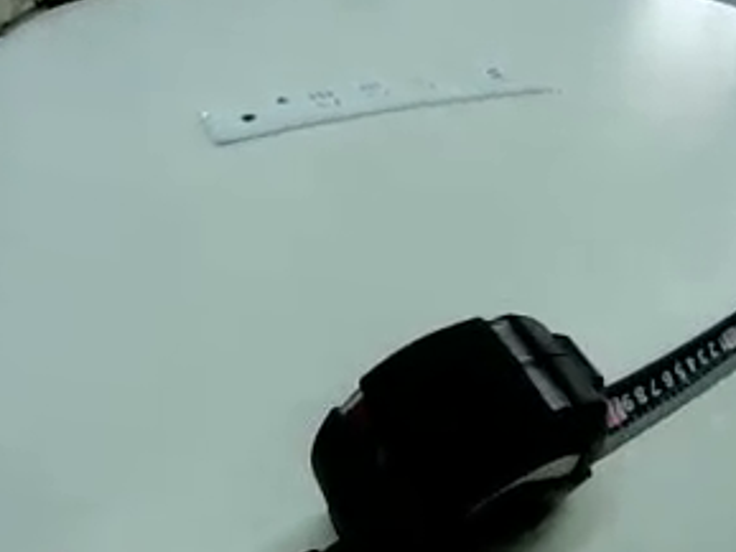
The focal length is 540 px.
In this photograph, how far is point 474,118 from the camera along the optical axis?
15.73 inches

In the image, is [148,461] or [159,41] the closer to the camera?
[148,461]

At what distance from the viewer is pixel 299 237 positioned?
28.3cm

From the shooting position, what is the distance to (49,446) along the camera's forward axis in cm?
18.8

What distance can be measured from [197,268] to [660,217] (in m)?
0.29

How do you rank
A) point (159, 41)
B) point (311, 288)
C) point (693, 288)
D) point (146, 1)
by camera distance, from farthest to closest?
1. point (146, 1)
2. point (159, 41)
3. point (693, 288)
4. point (311, 288)

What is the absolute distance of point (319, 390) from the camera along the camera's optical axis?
8.57 inches

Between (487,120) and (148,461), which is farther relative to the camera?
(487,120)

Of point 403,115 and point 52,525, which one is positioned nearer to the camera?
point 52,525

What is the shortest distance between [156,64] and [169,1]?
234mm

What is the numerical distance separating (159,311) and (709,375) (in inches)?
10.54

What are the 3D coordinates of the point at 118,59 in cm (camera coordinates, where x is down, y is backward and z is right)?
(-20.8, -45.7, -24.7)

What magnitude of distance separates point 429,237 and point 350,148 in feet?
0.33

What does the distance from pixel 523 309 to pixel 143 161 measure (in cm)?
25.3

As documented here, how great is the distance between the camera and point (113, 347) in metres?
0.23

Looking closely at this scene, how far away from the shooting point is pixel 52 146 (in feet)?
1.13

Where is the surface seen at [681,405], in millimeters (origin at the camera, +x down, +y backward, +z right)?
(60, -217, 145)

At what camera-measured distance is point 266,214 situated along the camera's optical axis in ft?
0.97

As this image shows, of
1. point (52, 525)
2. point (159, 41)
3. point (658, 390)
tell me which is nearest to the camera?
point (52, 525)

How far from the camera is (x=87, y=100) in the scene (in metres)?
0.40

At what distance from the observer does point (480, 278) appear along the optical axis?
270 millimetres

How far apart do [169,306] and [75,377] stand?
5.7 cm

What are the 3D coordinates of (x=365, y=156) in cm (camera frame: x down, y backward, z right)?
(-7.7, -34.5, -0.3)
